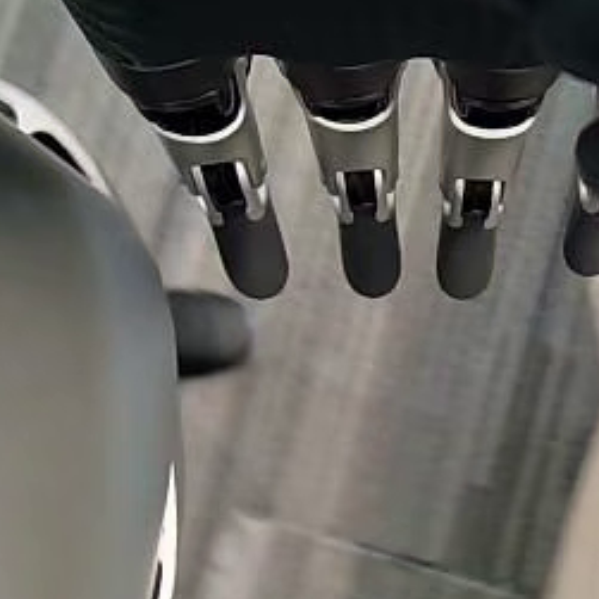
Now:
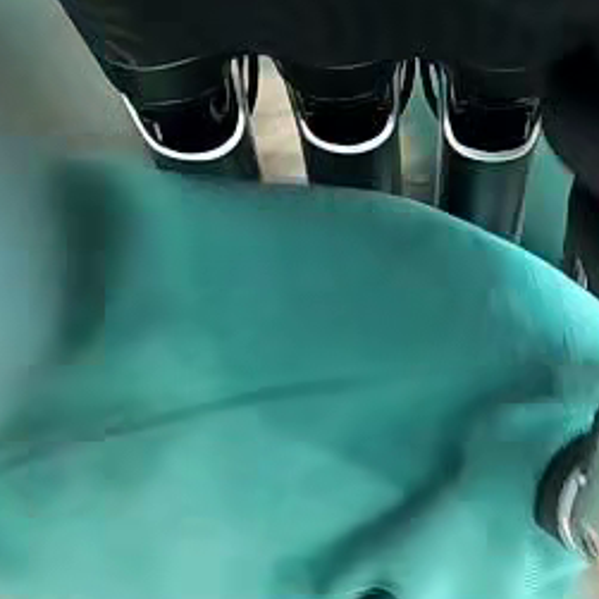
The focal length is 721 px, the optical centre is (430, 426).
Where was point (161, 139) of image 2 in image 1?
on the gripper
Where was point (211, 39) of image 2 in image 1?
on the gripper
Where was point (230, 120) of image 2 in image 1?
on the gripper
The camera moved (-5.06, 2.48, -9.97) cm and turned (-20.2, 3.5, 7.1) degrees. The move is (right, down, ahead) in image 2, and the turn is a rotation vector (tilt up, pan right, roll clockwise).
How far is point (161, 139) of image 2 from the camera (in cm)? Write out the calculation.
In image 1: it moves with the camera, so can't triangulate
Estimated depth ≈ 11.7 cm
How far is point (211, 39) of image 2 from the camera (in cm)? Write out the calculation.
In image 1: it moves with the camera, so can't triangulate
Estimated depth ≈ 8.1 cm
